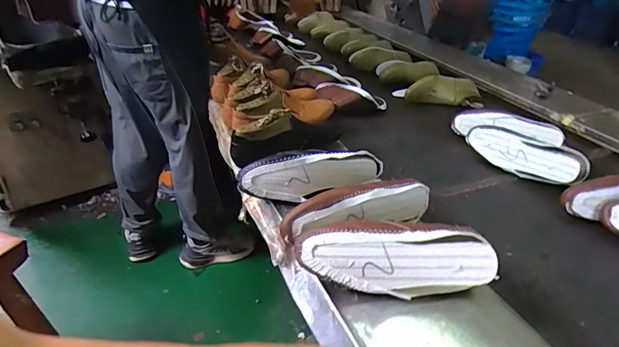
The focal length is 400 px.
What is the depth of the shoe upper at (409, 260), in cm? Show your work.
Opposite edges: (296, 255), (499, 264)
Actual size ≈ 27.2 cm
Size in the image = √((499 − 296)² + (264 − 255)²) = 203 px
Distance = focal length × actual size / size in the image = 400 × 27.2 / 203 = 53.6 cm
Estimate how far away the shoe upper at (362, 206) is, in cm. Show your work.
Opposite edges: (280, 223), (429, 195)
Actual size ≈ 23.2 cm
Size in the image = √((429 − 280)² + (223 − 195)²) = 152 px
Distance = focal length × actual size / size in the image = 400 × 23.2 / 152 = 61.1 cm
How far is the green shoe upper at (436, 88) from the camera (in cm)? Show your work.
Opposite edges: (395, 90), (479, 97)
Actual size ≈ 26.7 cm
Size in the image = √((479 − 395)² + (97 − 90)²) = 84 px
Distance = focal length × actual size / size in the image = 400 × 26.7 / 84 = 127.1 cm
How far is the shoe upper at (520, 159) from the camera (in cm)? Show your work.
Opposite edges: (465, 139), (589, 174)
Actual size ≈ 29.7 cm
Size in the image = √((589 − 465)² + (174 − 139)²) = 129 px
Distance = focal length × actual size / size in the image = 400 × 29.7 / 129 = 92.1 cm
